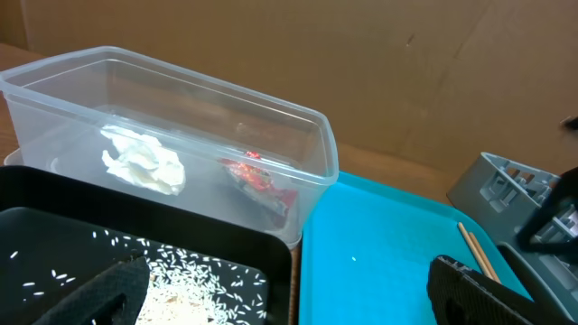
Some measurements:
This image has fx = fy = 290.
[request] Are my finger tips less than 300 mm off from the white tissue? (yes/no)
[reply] yes
